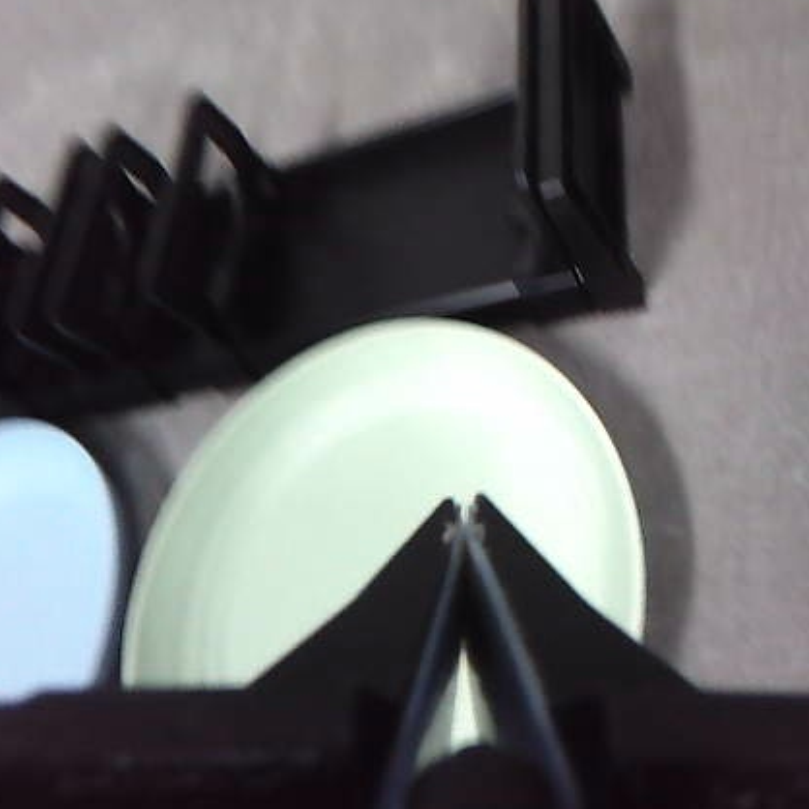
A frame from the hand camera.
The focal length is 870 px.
**Is my end effector aligned on the green plate at pixel <355, 473> inside 5 centimetres? Reply YES or NO.**
NO

**L/R offset to the plate rack at pixel <318, 248> from the tips, in cm? Tell me briefly.**
Maybe 6.9 centimetres left.

**From the tips of the fingers, how far forward along the approach axis is the green plate at pixel <355, 473>, in cm? Tell me briefly.**
I'd say 19.4 centimetres.

**How much more must the gripper move forward for its fingers to be level with the plate rack at pixel <318, 248>, in cm? Tell me briefly.**
28.6 centimetres along the approach axis.

